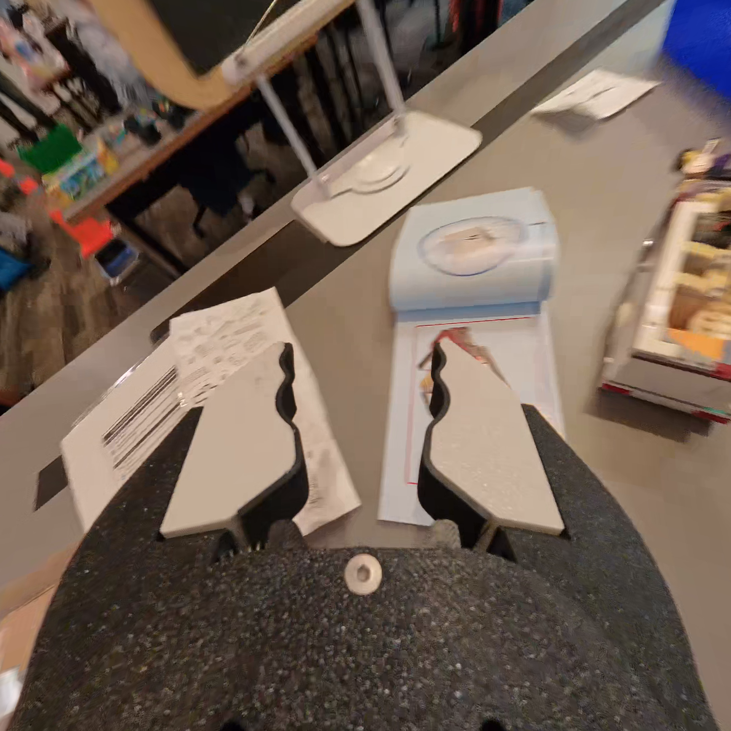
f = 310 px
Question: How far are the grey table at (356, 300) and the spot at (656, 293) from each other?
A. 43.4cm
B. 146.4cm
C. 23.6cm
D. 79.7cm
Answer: C

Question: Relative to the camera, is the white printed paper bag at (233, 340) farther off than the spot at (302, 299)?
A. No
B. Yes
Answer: A

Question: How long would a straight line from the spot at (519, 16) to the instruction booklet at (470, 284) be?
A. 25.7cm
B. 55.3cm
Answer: B

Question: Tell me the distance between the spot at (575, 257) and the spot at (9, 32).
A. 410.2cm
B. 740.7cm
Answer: A

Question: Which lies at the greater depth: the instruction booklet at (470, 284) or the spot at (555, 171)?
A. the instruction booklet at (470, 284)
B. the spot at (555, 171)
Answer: B

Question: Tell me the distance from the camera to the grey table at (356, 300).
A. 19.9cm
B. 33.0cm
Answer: B

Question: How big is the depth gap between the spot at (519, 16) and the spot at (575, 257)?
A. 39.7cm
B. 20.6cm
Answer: B

